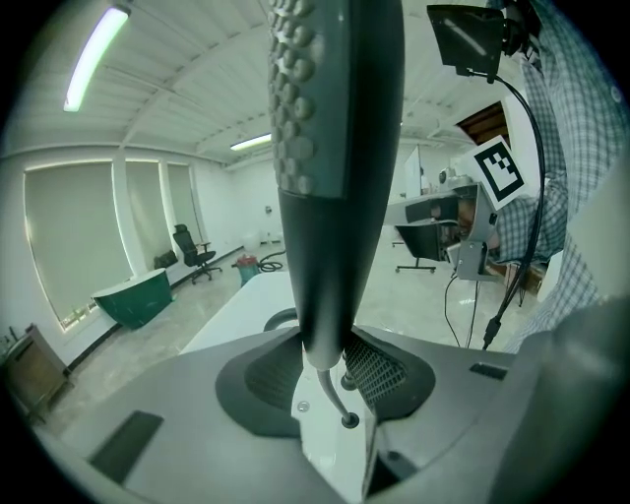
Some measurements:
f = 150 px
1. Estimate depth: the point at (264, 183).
3.97 meters
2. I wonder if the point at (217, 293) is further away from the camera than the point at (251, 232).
No
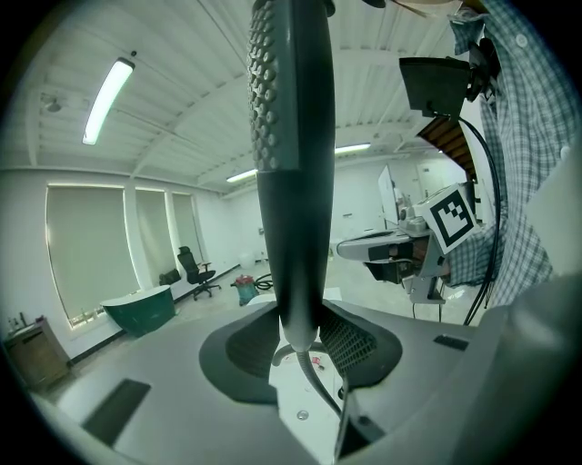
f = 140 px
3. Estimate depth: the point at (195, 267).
2.70 meters
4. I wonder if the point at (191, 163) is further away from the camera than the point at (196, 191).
No
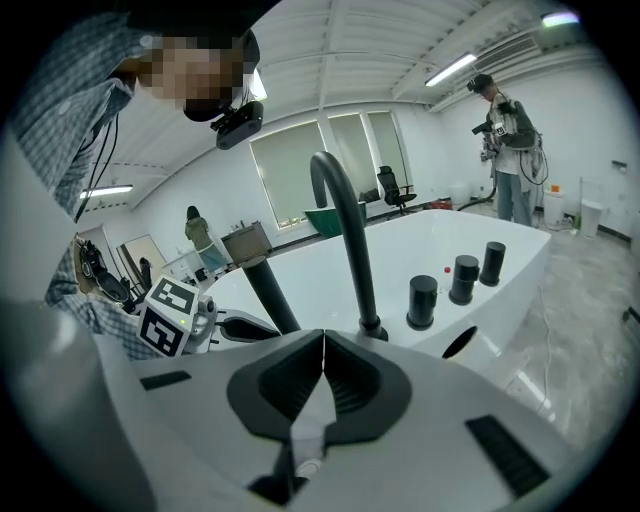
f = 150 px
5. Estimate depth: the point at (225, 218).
3.07 meters
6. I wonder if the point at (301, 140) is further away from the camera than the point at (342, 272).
Yes
